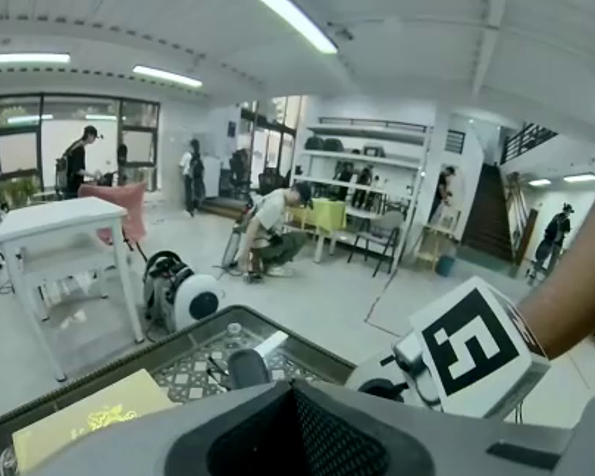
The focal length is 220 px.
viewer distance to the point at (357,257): 3.1 m
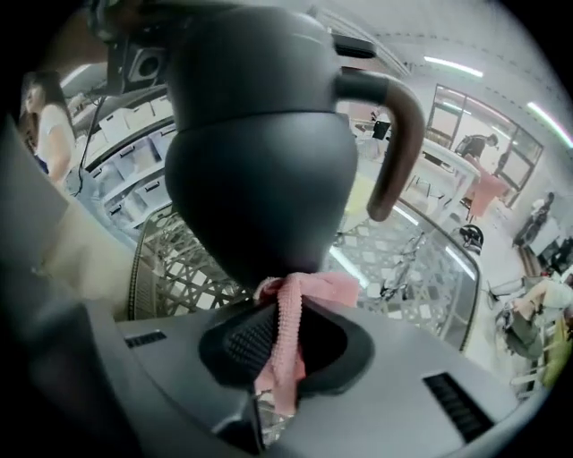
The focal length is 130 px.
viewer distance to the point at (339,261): 0.2 m
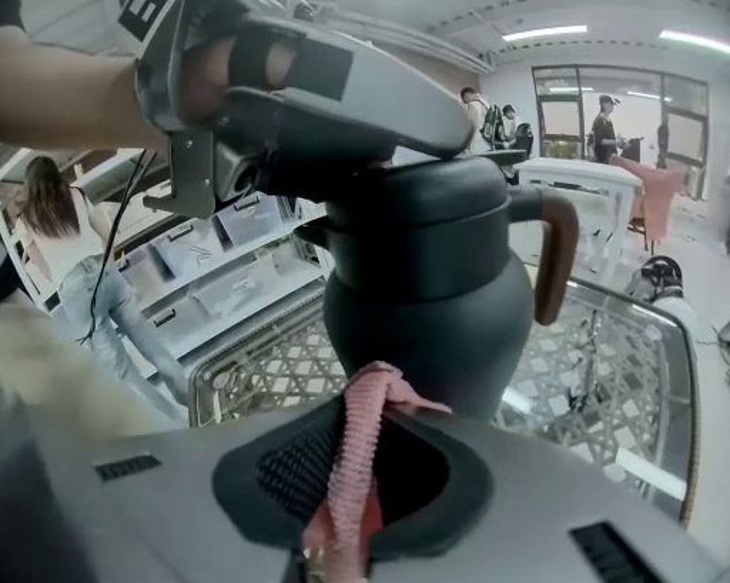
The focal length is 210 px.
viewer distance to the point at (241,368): 0.3 m
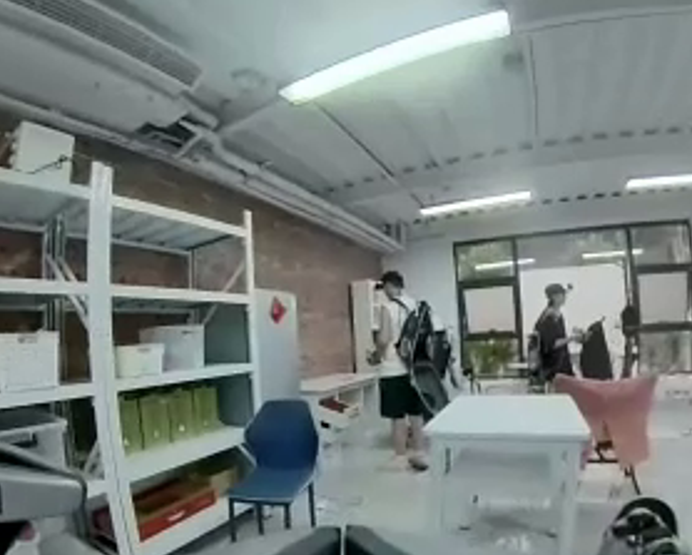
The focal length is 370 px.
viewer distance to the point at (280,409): 2.0 m
